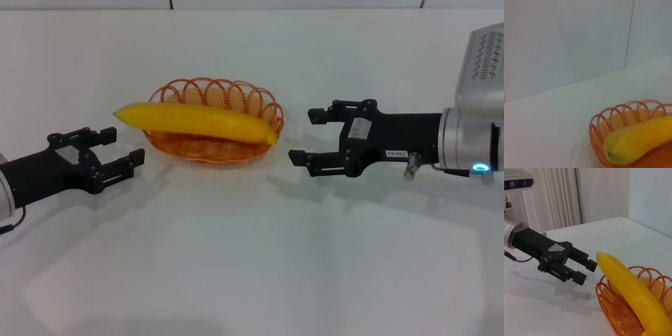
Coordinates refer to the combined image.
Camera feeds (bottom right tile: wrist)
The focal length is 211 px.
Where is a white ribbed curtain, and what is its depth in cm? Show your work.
Pixel: (557, 199)
Opposite edges: (524, 201), (577, 194)
Span in the image = sqrt((577 - 524)^2 + (201 - 194)^2) = 53 px
True span: about 34.3 cm
Distance from the camera = focal length * true span / span in the image = 211 * 34.3 / 53 = 136.6 cm
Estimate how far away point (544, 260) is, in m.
0.33
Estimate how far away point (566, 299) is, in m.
0.38
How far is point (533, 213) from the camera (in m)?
1.42
